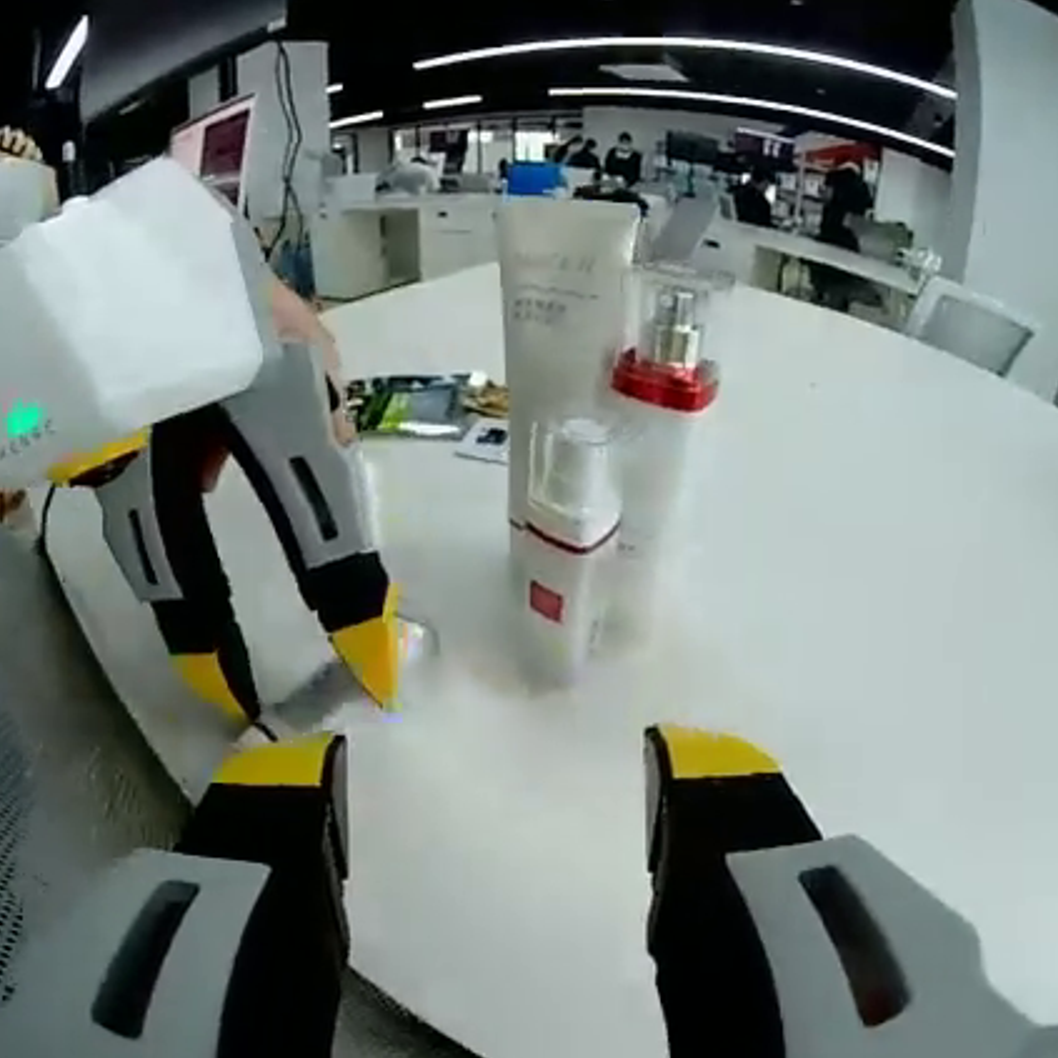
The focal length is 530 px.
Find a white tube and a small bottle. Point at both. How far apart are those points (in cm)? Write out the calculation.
White tube: pixel (566, 251), depth ~ 18.7 cm
Small bottle: pixel (571, 508), depth ~ 17.2 cm
Difference in the image plane ~ 10.0 cm
Depth difference = 18.7 - 17.2 = 1.5 cm
Distance = sqrt(difference in the image plane**2 + depth difference**2) = sqrt(10.0**2 + 1.5**2) = 10.1 cm
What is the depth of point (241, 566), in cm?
29.2
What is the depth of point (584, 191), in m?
2.460
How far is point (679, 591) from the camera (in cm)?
27.0
